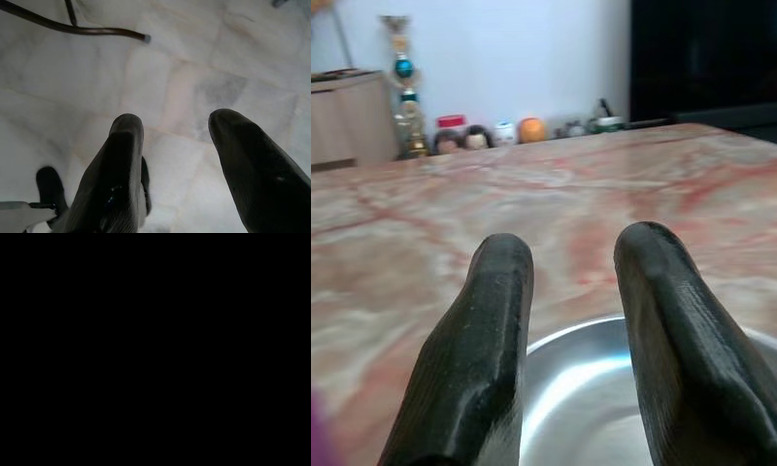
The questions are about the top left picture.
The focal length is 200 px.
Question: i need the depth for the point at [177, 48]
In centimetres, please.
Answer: Roughly 66.5 centimeters.

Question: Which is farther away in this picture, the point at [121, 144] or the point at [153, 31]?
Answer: It's the point at [153, 31].

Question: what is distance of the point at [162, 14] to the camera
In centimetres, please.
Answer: It's roughly 67.2 centimeters from the lens.

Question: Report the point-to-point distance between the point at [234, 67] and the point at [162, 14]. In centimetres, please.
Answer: Roughly 30.7 centimeters.

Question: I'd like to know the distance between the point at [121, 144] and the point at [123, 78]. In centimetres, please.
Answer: The distance is about 61.2 centimeters.

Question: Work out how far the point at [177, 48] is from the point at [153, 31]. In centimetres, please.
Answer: The distance is about 10.2 centimeters.

